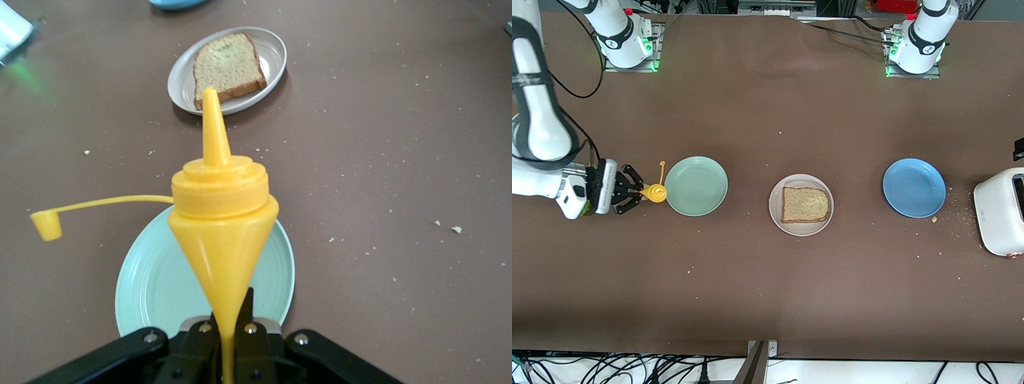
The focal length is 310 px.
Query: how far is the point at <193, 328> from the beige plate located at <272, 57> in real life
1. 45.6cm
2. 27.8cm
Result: 1.
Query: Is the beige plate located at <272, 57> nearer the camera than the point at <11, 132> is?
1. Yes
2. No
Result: 1.
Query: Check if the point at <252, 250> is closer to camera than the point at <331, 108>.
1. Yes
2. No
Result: 1.
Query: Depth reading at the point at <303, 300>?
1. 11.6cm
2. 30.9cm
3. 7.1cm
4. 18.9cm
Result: 2.
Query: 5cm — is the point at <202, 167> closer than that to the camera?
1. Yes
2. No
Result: 2.
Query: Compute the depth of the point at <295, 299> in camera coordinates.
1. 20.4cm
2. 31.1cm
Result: 2.
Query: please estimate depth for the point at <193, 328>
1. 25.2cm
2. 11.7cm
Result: 2.
